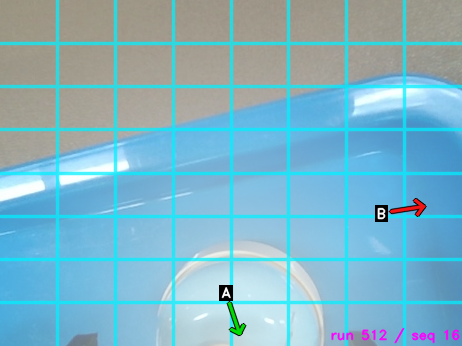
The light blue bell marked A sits 3 cm from the gripper's fingertips.
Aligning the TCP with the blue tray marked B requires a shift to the right.
